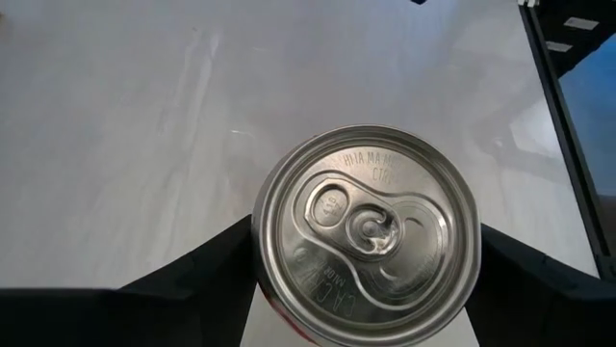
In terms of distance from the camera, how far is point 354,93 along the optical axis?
0.226 meters

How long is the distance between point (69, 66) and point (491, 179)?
296 mm

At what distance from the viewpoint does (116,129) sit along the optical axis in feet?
0.638

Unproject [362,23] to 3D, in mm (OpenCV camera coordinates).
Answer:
(42, -125, 252)

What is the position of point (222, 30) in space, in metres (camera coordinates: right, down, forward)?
(-0.066, -0.110, 0.233)

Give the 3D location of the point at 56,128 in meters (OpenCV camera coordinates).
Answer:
(-0.157, -0.030, 0.190)

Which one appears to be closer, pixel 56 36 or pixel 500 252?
pixel 500 252

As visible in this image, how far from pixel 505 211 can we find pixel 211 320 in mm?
204

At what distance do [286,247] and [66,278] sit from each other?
0.484ft

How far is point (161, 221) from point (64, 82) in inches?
4.65

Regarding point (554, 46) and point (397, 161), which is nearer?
point (397, 161)

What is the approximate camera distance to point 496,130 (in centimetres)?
22.9

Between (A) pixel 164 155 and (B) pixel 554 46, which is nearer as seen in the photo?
(A) pixel 164 155

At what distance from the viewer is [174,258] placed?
0.561ft

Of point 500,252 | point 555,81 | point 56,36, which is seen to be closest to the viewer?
point 500,252

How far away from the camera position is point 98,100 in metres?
0.201

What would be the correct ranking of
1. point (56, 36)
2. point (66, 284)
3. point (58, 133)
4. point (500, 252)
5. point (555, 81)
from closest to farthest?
1. point (500, 252)
2. point (66, 284)
3. point (58, 133)
4. point (56, 36)
5. point (555, 81)

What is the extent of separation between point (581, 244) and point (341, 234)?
0.686 ft

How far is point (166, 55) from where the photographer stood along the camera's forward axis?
219 mm

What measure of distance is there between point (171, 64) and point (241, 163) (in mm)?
91

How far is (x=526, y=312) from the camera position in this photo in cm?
6.6

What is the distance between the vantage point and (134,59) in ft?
0.705

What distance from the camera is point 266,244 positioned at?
0.082 metres
